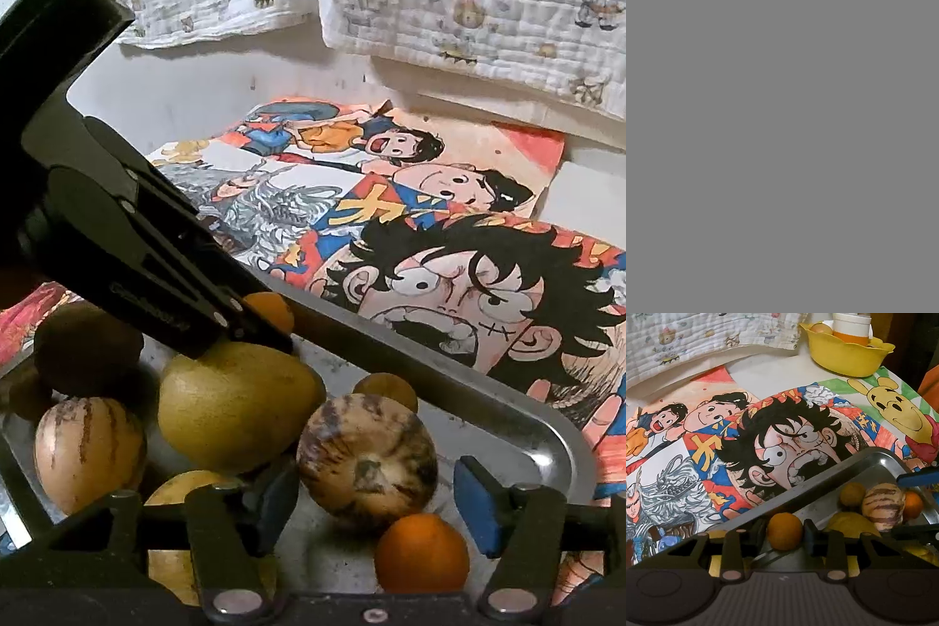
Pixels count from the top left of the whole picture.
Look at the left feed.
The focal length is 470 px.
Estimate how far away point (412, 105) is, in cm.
46.6
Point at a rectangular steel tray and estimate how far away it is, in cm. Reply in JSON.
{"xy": [552, 442], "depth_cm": 19.2}
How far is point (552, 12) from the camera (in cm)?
30.5
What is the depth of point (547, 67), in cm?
34.4
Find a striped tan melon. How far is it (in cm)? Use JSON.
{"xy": [367, 461], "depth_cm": 13.9}
